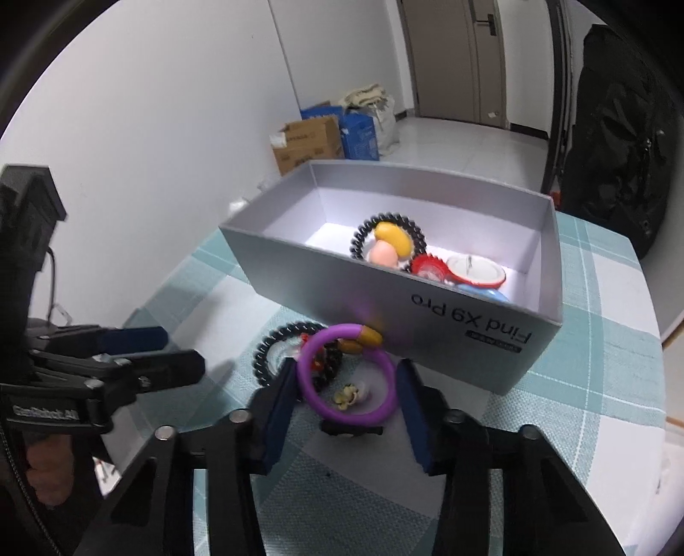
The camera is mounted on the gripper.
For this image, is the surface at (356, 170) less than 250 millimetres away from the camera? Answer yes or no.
Yes.

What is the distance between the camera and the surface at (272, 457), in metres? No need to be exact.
About 0.07 metres.

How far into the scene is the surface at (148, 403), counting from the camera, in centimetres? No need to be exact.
About 14 centimetres.

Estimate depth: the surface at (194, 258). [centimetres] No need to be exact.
About 24 centimetres.

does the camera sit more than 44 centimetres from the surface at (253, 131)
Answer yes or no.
Yes.

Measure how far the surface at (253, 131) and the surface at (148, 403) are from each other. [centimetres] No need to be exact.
About 113 centimetres.

